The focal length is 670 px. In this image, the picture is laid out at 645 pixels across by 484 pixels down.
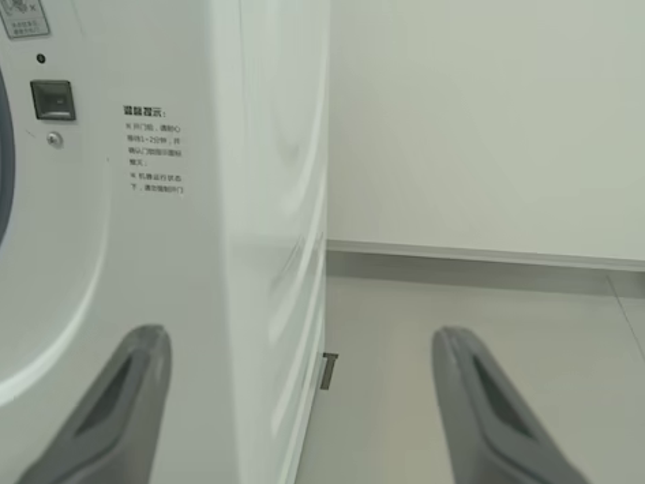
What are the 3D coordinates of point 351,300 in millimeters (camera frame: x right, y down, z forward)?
(43, 90, 1053)

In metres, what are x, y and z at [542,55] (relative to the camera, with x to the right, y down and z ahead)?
(0.281, -0.240, 0.921)

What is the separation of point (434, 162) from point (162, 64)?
27.88 inches

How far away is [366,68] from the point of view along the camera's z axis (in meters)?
0.94

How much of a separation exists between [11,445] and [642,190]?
0.88 m

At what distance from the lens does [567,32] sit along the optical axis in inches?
35.76

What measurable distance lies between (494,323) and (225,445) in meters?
0.66

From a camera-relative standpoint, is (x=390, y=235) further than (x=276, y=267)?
Yes

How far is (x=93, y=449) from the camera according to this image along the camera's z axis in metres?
0.08

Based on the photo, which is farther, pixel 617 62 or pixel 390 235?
pixel 390 235

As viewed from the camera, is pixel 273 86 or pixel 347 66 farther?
pixel 347 66

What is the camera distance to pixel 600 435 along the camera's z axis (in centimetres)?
77.6

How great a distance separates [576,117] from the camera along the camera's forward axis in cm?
94.8

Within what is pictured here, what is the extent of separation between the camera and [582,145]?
0.96 m

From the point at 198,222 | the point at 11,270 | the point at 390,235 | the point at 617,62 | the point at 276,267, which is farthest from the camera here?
the point at 390,235

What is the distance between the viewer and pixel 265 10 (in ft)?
1.29

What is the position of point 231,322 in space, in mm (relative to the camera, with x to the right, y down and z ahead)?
(-52, 44, 373)

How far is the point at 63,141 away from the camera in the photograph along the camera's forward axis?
35.7 cm

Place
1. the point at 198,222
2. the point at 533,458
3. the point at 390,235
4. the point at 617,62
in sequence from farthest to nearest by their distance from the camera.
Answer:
the point at 390,235 > the point at 617,62 > the point at 198,222 > the point at 533,458

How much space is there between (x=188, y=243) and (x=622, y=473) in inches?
23.45

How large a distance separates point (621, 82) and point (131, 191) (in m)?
0.78

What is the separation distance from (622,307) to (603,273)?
112 millimetres

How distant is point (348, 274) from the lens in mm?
1130
